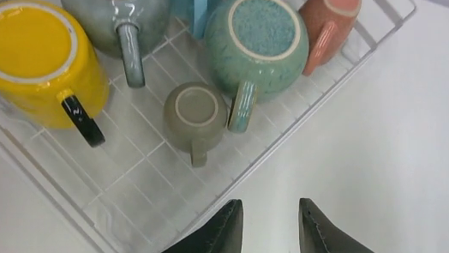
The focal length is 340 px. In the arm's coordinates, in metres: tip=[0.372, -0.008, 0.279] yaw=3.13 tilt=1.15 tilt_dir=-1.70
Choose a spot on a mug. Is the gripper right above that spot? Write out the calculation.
Mug: pixel (44, 69)
Where the gripper would land: (214, 237)
Gap right in the image: about -0.149 m
Gap up in the image: about 0.117 m
Image right, in the arm's axes = (cos(yaw), sin(yaw)) = (cos(3.13), sin(3.13)) = (-1.000, 0.012)
Image up, in the arm's axes = (-sin(yaw), cos(yaw)) = (-0.012, -1.000)
Move = gap right * image right + gap up * image up = -0.149 * (-1.000, 0.012) + 0.117 * (-0.012, -1.000) = (0.148, -0.119) m
Goal = tip + move = (0.372, -0.008) + (0.148, -0.119) = (0.520, -0.127) m
Length of the move = sqrt(0.148^2 + (-0.119)^2) = 0.190 m
Lined up (within 0.02 m)? 0.190 >= 0.02, so no
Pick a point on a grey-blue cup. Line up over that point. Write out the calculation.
Grey-blue cup: pixel (256, 39)
Where the gripper would land: (214, 237)
Gap right in the image: about 0.018 m
Gap up in the image: about 0.172 m
Image right, in the arm's axes = (cos(yaw), sin(yaw)) = (cos(3.13), sin(3.13)) = (-1.000, 0.012)
Image up, in the arm's axes = (-sin(yaw), cos(yaw)) = (-0.012, -1.000)
Move = gap right * image right + gap up * image up = 0.018 * (-1.000, 0.012) + 0.172 * (-0.012, -1.000) = (-0.020, -0.172) m
Goal = tip + move = (0.372, -0.008) + (-0.020, -0.172) = (0.352, -0.180) m
Length of the move = sqrt((-0.020)^2 + (-0.172)^2) = 0.173 m
Lined up already (within 0.02 m)? 0.173 >= 0.02, so no
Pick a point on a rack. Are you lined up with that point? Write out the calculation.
Rack: pixel (132, 195)
Where the gripper would land: (214, 237)
Gap right in the image: about -0.094 m
Gap up in the image: about 0.043 m
Image right, in the arm's axes = (cos(yaw), sin(yaw)) = (cos(3.13), sin(3.13)) = (-1.000, 0.012)
Image up, in the arm's axes = (-sin(yaw), cos(yaw)) = (-0.012, -1.000)
Move = gap right * image right + gap up * image up = -0.094 * (-1.000, 0.012) + 0.043 * (-0.012, -1.000) = (0.093, -0.044) m
Goal = tip + move = (0.372, -0.008) + (0.093, -0.044) = (0.465, -0.052) m
Length of the move = sqrt(0.093^2 + (-0.044)^2) = 0.103 m
Lined up (within 0.02 m)? 0.103 >= 0.02, so no
